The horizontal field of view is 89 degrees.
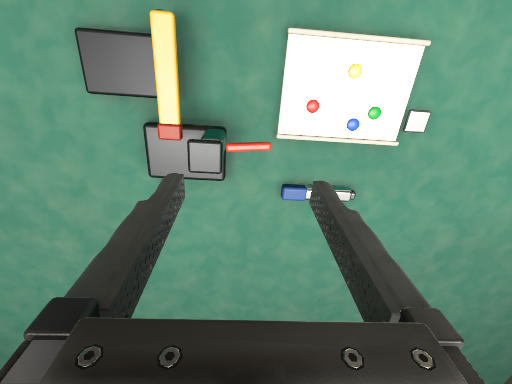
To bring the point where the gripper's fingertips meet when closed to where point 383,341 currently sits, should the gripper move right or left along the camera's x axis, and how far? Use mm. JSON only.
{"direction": "right", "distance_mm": 33}

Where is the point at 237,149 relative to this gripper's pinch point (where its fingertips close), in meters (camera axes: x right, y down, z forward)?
(-0.019, -0.053, 0.171)

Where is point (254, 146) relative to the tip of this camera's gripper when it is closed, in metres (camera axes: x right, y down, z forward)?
(0.003, -0.057, 0.170)

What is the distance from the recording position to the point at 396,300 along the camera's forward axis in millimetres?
81

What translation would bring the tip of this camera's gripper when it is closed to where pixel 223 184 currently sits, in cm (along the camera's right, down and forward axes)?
(-5.9, -1.3, 34.6)

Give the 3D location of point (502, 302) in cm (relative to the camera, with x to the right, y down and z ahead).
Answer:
(66.2, 29.7, 70.1)

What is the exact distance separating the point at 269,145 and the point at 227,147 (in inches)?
2.14

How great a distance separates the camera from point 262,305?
66.9 cm

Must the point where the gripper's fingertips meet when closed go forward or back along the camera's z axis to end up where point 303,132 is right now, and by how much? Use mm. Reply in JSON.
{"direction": "forward", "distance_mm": 298}

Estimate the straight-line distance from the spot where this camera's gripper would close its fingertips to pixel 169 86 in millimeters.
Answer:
264

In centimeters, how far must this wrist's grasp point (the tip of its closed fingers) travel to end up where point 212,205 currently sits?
37.7

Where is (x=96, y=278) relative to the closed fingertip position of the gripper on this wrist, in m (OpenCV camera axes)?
(-0.044, 0.029, -0.088)

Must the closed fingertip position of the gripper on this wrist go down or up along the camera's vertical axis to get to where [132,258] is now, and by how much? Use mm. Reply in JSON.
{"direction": "down", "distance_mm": 25}

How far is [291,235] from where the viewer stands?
0.57 meters

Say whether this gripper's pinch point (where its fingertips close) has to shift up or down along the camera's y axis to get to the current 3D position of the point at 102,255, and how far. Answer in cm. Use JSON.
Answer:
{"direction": "down", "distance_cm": 2.4}

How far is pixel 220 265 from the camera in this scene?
60.5cm

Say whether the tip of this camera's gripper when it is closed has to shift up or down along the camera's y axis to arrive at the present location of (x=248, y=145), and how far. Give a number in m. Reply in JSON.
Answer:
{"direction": "up", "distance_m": 0.058}

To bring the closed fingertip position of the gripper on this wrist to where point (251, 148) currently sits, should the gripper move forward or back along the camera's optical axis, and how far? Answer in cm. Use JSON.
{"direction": "forward", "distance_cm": 17.1}
